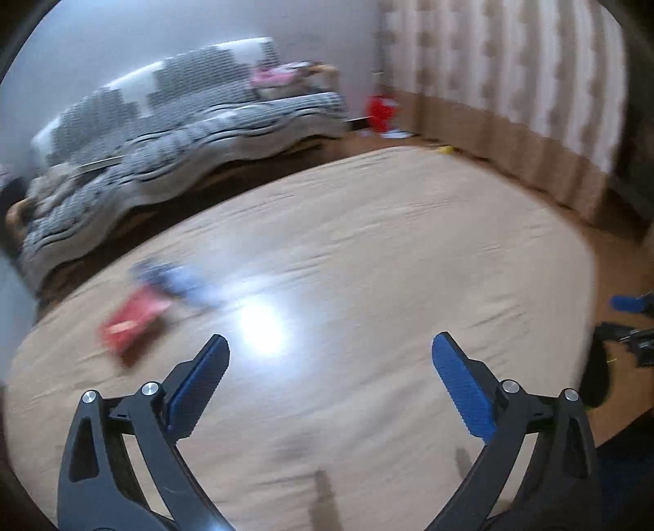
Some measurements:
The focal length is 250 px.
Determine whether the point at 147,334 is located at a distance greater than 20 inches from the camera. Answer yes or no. no
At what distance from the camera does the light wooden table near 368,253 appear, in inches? Roughly 11.0 inches.
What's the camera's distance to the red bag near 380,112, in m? Depth: 1.968 metres.
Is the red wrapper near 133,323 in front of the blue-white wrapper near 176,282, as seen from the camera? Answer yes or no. yes
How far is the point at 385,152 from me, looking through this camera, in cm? Its depth is about 50.1 centimetres.
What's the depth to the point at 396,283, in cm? About 24.5 centimetres from the camera.
